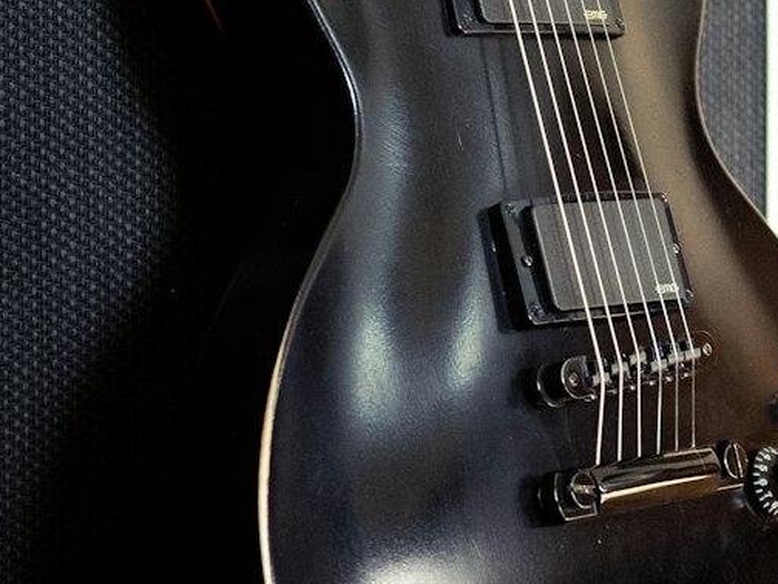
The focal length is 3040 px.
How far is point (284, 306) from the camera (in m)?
1.113
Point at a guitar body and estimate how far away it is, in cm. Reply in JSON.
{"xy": [448, 445], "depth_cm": 111.8}
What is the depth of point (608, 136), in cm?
120.8
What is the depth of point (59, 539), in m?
1.178
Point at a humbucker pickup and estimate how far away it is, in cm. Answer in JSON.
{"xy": [593, 255], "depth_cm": 117.2}
